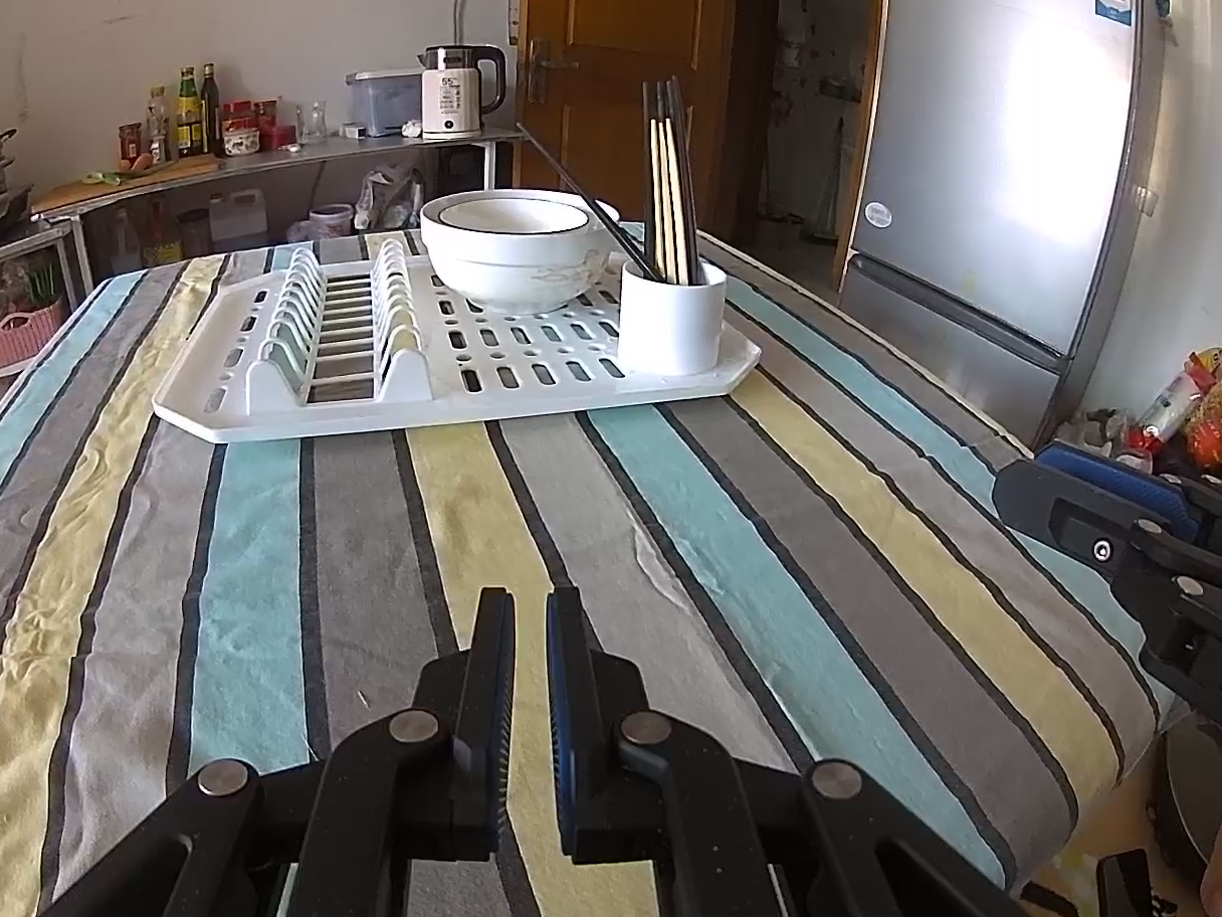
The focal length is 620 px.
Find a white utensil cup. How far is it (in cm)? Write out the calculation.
Location: (669, 325)
Edge pixels: (621, 316), (723, 321)
Size in pixels = √((723 − 621)² + (321 − 316)²) = 102 px
Physical size ≈ 6.5 cm
Distance = focal length × physical size ÷ size in pixels = 620 × 6.5 ÷ 102 = 39.5 cm
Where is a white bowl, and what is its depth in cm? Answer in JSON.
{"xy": [519, 251], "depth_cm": 40.7}
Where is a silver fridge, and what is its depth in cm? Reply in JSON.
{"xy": [1026, 206], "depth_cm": 70.8}
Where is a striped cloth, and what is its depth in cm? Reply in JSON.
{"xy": [122, 601], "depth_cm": 22.0}
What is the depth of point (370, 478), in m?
0.30
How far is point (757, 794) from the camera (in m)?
0.07
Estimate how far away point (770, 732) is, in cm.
19.1
